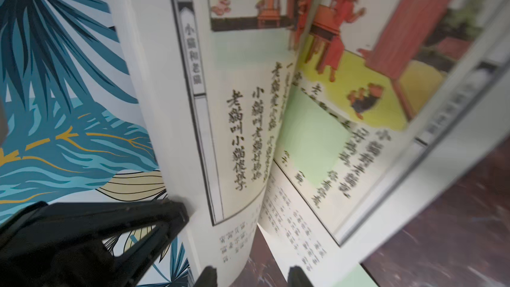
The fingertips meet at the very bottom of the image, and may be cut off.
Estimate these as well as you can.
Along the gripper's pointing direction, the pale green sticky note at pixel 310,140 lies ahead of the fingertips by 10.0 centimeters.
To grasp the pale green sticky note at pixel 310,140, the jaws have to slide right.
